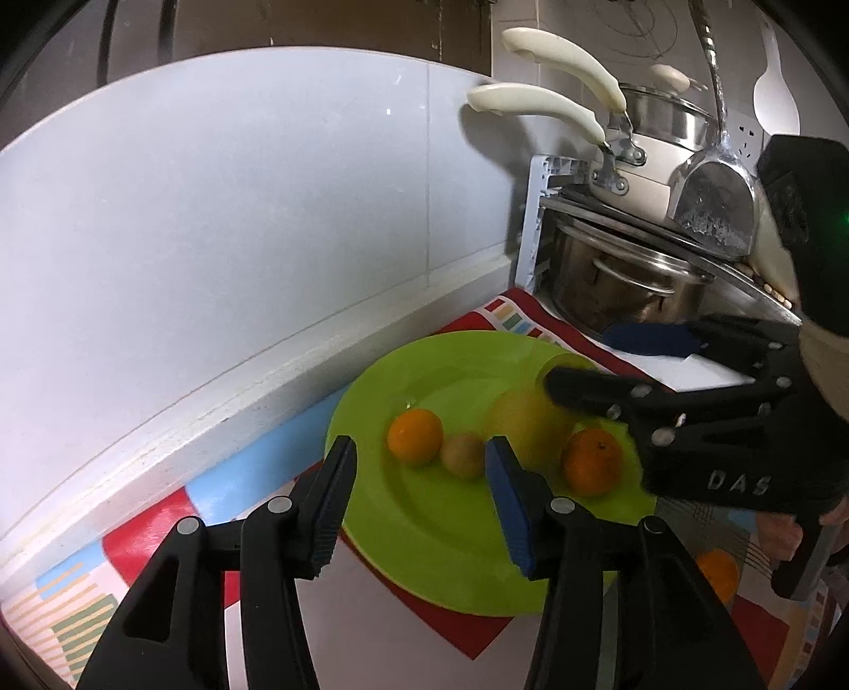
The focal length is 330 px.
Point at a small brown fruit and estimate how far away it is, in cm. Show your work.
Location: (463, 455)
Opposite edges: (462, 434), (462, 478)
Size in the image = 478 − 434 = 44 px
Actual size ≈ 2.6 cm
Distance from the camera = focal length × actual size ÷ size in the image = 330 × 2.6 ÷ 44 = 19.5 cm
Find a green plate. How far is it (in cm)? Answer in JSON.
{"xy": [425, 525], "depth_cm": 16.4}
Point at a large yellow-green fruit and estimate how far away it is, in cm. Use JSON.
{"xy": [523, 416], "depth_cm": 16.6}
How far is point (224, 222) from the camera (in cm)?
13.9
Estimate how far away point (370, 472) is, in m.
0.183
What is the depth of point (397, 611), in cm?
13.1
